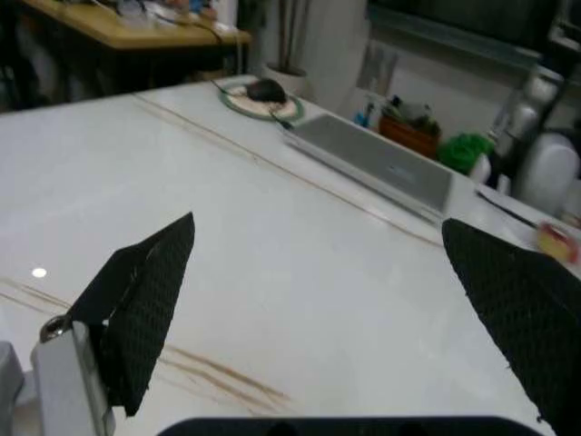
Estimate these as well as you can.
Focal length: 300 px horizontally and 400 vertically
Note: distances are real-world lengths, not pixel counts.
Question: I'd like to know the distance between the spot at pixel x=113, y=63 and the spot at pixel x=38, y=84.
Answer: approx. 36.4 in

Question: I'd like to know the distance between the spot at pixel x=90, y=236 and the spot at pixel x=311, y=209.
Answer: approx. 11.1 in

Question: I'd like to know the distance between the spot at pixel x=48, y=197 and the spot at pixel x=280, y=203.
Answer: approx. 11.4 in

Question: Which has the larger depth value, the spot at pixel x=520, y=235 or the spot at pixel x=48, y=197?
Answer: the spot at pixel x=520, y=235

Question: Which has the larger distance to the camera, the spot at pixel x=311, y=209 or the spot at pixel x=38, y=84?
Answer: the spot at pixel x=38, y=84

